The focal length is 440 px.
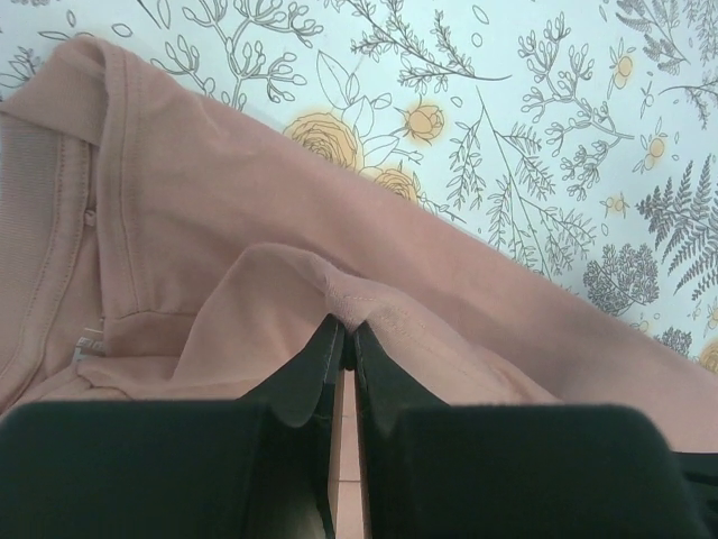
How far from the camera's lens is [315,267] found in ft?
0.62

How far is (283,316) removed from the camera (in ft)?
0.65

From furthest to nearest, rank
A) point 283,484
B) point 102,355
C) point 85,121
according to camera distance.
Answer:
point 102,355 → point 85,121 → point 283,484

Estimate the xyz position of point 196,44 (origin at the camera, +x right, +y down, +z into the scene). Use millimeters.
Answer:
(-60, -90, 171)

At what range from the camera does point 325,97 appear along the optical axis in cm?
19.3

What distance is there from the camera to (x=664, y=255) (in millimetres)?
297

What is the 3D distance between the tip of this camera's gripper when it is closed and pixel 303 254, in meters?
0.05

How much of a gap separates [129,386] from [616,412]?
0.609ft

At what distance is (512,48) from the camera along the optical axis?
0.22m

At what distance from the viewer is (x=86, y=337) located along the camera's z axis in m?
0.17

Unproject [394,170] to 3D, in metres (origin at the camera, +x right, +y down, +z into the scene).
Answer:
(0.021, -0.050, 0.213)

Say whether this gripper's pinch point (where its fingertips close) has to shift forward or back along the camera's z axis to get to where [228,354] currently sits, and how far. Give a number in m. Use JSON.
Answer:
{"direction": "forward", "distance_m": 0.044}

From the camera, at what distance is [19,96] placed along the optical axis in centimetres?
15.2

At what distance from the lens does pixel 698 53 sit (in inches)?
10.49

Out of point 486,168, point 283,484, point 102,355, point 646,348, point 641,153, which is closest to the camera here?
point 283,484

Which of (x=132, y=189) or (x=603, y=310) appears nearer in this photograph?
(x=132, y=189)

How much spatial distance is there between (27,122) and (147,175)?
0.04 metres

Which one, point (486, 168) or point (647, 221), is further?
point (647, 221)

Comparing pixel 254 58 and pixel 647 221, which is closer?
pixel 254 58

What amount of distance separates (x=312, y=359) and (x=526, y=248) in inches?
7.47

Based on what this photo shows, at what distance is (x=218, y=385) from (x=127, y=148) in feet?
0.34

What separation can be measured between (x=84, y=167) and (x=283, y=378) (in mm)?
127

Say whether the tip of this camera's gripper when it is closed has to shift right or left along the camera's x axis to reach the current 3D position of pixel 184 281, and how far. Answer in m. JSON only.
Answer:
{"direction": "left", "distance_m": 0.068}

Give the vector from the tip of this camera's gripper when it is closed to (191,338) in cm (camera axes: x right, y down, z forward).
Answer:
(-6.6, 0.9, 3.6)

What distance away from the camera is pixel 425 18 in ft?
0.66

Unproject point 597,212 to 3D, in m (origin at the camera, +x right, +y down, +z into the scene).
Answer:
(0.151, -0.037, 0.266)

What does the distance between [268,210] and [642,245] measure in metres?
0.25
